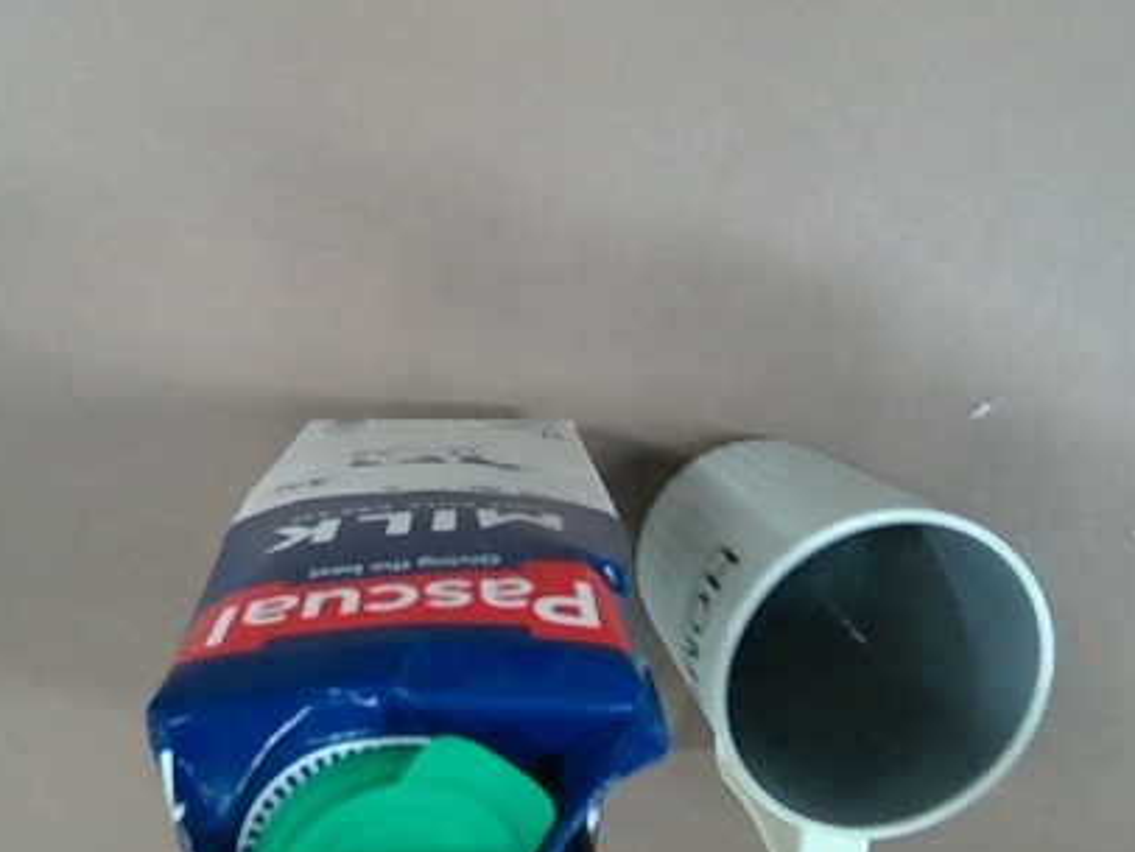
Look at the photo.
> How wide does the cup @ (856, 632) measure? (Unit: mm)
roughly 77 millimetres
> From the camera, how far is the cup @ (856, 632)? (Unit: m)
About 0.324 metres from the camera.
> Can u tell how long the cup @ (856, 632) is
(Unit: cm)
11.5 centimetres, roughly.
